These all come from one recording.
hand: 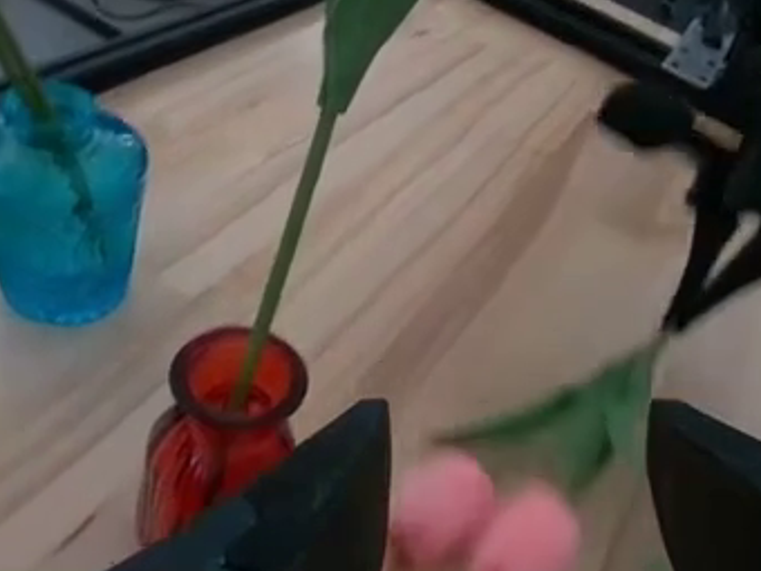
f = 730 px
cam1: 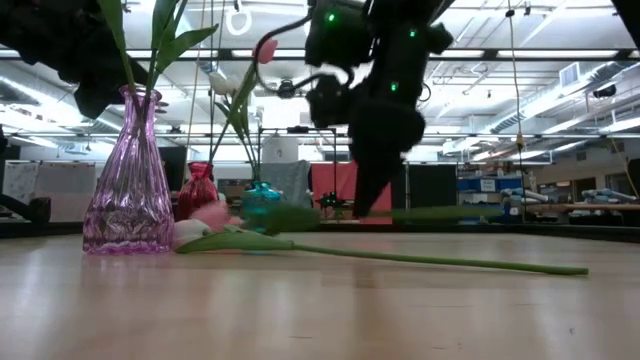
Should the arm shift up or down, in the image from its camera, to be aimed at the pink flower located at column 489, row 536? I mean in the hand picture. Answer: down
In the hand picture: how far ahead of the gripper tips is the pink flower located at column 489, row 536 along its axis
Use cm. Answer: 16.3 cm
